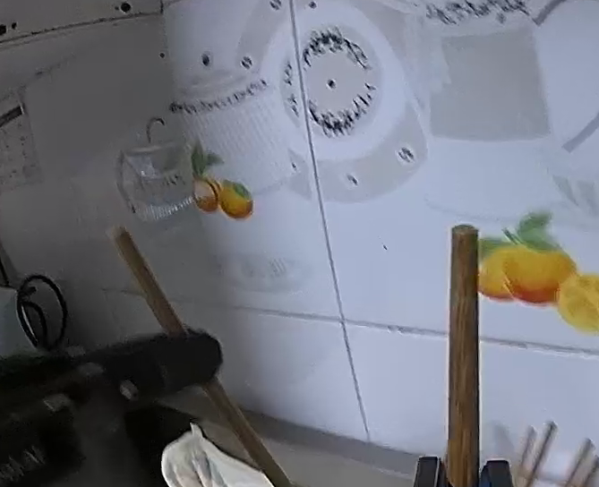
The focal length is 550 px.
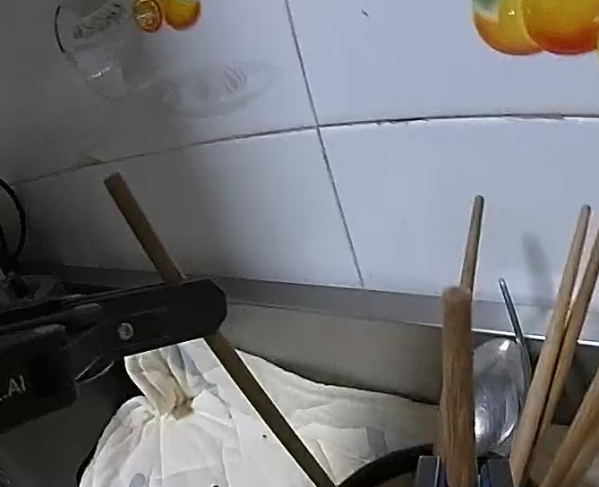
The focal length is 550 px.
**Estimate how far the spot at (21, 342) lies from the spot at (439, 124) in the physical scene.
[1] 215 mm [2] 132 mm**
1

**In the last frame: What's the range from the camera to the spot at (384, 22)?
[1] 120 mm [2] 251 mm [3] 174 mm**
2

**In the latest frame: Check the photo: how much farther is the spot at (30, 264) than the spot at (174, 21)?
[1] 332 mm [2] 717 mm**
1

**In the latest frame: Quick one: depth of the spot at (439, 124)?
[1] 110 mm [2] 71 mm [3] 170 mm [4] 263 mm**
4

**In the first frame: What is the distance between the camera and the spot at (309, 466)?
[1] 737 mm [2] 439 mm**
2

